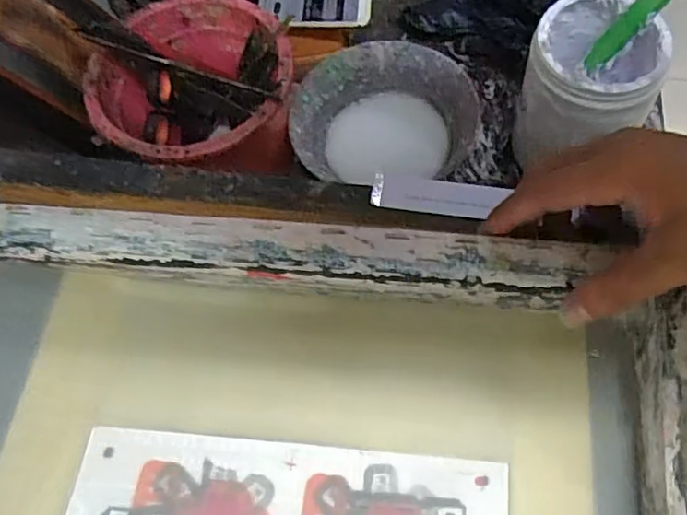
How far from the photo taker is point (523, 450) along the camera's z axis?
1.027ft

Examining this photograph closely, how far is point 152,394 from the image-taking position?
341 millimetres

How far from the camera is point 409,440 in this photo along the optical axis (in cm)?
32.1

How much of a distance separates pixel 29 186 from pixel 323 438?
247 mm

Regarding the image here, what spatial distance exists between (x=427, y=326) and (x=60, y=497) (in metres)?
0.203

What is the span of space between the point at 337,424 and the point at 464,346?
0.261 ft

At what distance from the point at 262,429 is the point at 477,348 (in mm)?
122

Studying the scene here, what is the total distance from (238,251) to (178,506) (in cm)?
12.9

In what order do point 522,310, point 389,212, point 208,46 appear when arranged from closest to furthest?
1. point 522,310
2. point 389,212
3. point 208,46

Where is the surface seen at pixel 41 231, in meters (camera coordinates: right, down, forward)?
(-0.158, -0.014, 0.350)

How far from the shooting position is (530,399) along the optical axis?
326mm

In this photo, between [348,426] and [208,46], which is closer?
[348,426]

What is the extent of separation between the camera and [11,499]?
1.089ft

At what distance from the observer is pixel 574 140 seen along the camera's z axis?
462 mm

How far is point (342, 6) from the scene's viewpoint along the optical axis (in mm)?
571

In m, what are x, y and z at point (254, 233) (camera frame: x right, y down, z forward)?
(-0.046, -0.013, 0.340)

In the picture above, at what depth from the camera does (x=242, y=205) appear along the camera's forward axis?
394 millimetres

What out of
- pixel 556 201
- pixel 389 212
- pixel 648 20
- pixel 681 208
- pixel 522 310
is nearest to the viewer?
pixel 681 208

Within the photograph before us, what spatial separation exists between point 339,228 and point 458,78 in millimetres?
260

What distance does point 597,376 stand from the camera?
32.7cm

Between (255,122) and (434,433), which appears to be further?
(255,122)

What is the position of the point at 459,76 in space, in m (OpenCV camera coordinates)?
(0.102, -0.157, 0.529)

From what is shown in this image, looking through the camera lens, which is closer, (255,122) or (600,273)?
(600,273)
